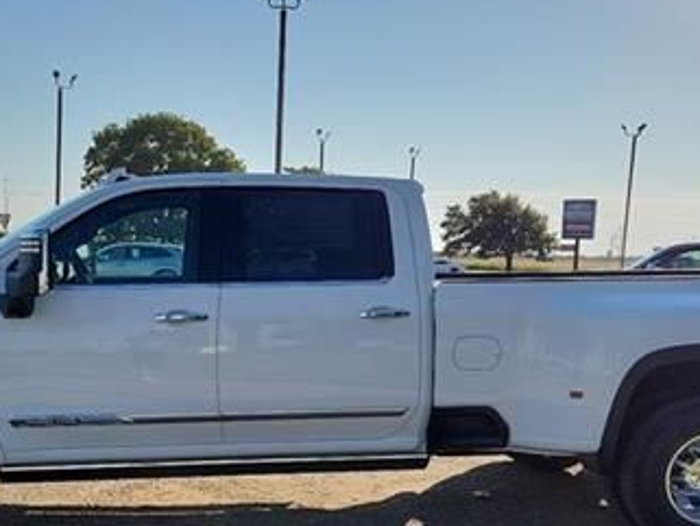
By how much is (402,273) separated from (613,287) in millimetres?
1148

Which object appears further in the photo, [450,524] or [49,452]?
[450,524]

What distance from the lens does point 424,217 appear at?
5324 mm

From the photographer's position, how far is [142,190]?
496 cm

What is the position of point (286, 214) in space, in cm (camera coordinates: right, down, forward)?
(-35, -26, 510)

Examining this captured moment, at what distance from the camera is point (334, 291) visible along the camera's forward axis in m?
4.96

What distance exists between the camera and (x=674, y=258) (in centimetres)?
1587

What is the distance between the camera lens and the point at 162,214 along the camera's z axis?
4962mm

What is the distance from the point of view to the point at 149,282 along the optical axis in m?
4.81

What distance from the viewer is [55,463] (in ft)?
15.4

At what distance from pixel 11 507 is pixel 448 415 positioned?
2817 millimetres

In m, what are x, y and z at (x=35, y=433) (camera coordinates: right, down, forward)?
(-1.62, 0.87, 4.65)

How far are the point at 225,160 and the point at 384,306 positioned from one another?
60.6m

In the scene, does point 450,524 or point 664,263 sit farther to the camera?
point 664,263

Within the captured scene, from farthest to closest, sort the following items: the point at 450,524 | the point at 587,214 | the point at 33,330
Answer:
the point at 587,214 > the point at 450,524 > the point at 33,330

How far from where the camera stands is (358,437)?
505 centimetres

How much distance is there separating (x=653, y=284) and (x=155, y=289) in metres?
2.70

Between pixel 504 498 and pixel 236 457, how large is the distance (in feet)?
7.14

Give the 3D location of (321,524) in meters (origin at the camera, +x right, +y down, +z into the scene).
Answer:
(-0.17, 1.57, 5.47)

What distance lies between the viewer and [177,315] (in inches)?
187

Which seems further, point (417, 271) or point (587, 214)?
point (587, 214)

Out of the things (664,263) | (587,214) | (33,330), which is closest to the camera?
(33,330)

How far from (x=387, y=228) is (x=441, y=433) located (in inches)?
45.9
